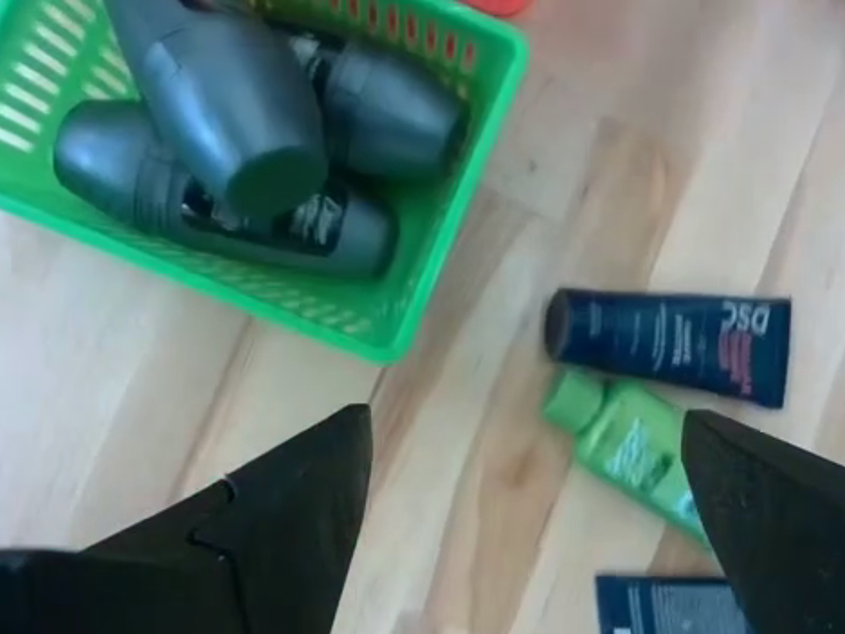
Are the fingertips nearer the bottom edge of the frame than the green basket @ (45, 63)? Yes
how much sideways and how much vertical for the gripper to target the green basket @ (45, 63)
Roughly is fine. Left: 151mm, then up: 73mm
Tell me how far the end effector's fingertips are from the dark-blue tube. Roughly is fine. About 134mm
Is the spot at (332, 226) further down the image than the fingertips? No
